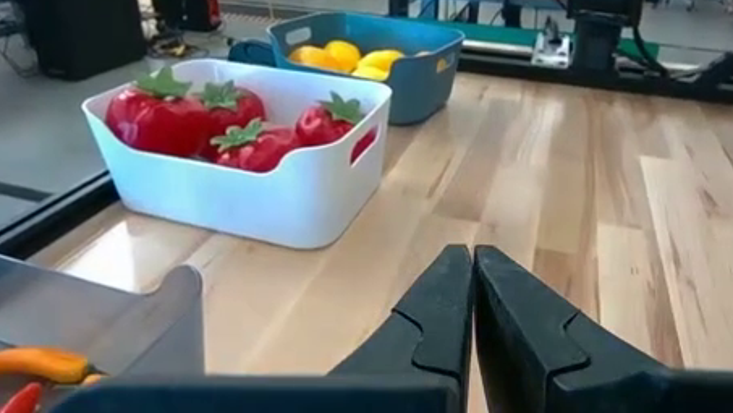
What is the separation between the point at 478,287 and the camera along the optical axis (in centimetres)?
8.8

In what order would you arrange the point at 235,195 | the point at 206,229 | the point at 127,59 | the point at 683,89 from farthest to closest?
the point at 127,59 > the point at 683,89 > the point at 206,229 > the point at 235,195

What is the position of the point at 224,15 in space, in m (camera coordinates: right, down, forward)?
(-1.239, -1.683, 4.690)

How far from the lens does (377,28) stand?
65.7 cm

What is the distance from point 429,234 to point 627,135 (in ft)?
0.971

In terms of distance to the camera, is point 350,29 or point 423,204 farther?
point 350,29

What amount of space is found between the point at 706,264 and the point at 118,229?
41.9cm

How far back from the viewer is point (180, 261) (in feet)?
1.190

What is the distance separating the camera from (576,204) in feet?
1.367

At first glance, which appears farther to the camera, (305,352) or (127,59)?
(127,59)

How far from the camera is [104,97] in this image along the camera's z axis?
15.40 inches

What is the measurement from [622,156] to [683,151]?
0.070m

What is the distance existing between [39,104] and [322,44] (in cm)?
297.1

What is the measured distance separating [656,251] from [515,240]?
10.2 centimetres

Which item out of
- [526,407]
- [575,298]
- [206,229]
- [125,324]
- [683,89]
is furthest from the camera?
[683,89]

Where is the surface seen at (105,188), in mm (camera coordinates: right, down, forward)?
(-195, -14, 420)

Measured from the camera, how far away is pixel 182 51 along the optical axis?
385.9 centimetres

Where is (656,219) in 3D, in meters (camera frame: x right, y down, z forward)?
(0.231, 0.011, 0.395)

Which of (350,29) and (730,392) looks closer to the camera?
(730,392)

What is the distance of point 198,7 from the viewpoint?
4245mm

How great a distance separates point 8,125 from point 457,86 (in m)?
2.869

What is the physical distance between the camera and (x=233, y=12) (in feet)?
15.546

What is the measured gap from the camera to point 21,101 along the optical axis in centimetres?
309.5
